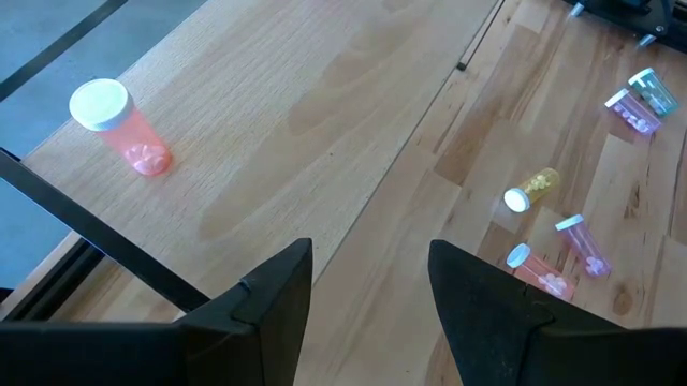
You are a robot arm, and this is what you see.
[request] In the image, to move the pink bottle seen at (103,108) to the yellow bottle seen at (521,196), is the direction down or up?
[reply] Down.
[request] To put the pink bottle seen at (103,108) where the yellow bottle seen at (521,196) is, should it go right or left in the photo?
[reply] Right.
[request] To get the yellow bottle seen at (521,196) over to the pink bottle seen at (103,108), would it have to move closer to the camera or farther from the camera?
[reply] Closer.
